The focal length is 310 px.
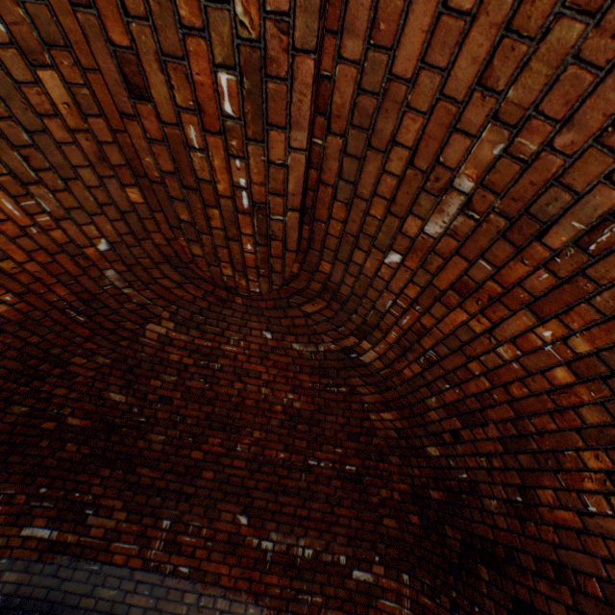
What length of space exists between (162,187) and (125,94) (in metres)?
0.46

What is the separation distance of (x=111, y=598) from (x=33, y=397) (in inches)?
85.3

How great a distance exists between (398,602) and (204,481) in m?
2.36

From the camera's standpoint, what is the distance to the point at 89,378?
10.8ft

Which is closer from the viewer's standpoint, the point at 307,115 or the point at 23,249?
the point at 307,115

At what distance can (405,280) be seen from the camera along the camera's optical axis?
1.78m

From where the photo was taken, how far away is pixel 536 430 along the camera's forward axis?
158 centimetres

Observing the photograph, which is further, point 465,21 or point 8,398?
point 8,398

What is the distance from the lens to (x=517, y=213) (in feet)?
3.72

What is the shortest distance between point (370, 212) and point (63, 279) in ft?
7.45

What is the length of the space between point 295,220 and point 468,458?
2068mm

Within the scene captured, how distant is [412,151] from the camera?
1214 millimetres

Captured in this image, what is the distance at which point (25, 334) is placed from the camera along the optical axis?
252 centimetres

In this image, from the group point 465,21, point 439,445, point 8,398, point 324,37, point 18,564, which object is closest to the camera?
point 465,21

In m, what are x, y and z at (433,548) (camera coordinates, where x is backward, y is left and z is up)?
(-2.91, -1.20, -2.28)

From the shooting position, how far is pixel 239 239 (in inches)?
75.0

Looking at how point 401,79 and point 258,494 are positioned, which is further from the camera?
point 258,494

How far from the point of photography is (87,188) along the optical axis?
5.72 ft

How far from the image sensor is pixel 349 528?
346cm

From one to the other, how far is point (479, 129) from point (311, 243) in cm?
110

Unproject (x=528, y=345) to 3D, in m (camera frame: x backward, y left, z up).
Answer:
(-1.42, -1.02, -0.18)

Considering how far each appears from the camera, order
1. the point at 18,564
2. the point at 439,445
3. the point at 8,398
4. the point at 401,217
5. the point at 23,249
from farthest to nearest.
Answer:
1. the point at 18,564
2. the point at 8,398
3. the point at 439,445
4. the point at 23,249
5. the point at 401,217

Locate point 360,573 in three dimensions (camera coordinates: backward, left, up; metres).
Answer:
(-3.31, -0.57, -2.86)
